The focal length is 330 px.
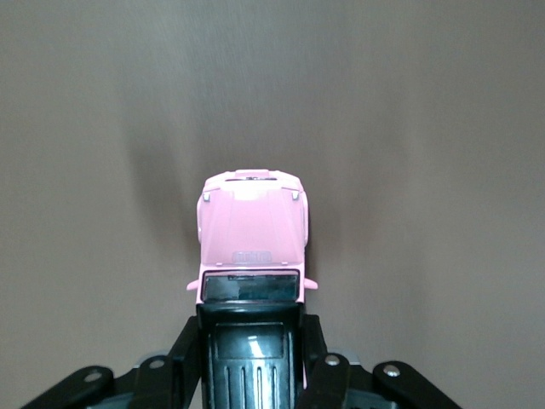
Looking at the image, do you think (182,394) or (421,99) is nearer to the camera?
(182,394)

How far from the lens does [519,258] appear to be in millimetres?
182

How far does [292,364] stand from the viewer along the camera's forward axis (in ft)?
0.438

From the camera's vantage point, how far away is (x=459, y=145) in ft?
0.562

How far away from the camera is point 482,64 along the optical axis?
16.6cm

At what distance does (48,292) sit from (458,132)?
232 mm

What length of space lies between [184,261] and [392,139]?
126 millimetres

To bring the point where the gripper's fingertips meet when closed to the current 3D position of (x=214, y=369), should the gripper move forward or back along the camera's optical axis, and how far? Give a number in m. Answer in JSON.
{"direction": "back", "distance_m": 0.032}

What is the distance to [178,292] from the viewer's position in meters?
0.177

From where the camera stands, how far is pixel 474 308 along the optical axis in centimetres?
18.6

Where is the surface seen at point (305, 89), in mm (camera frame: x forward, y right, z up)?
(164, 15, 59)

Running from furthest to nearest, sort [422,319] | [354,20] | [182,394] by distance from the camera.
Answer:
[422,319] > [354,20] > [182,394]

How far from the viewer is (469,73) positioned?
0.166m

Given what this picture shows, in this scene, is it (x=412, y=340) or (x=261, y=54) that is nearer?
(x=261, y=54)

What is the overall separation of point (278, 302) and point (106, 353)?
0.367 feet

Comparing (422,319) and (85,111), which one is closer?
(85,111)

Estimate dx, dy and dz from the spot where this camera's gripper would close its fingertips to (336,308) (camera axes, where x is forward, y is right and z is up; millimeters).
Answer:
(18, 44, 7)

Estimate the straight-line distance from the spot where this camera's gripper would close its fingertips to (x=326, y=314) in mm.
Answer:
43

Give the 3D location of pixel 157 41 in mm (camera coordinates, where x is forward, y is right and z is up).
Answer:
(157, -56, 80)

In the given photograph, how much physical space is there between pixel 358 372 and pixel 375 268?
7.4cm

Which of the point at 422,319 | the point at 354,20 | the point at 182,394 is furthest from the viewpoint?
the point at 422,319

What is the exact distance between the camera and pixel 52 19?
15.4 cm

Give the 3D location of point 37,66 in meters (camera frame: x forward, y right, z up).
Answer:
(0.157, -0.114, 0.068)

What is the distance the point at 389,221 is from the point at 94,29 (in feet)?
0.572

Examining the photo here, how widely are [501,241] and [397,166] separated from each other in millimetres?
74

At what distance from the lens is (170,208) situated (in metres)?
0.170

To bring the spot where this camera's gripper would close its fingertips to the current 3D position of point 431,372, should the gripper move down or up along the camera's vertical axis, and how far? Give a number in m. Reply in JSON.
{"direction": "down", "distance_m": 0.034}
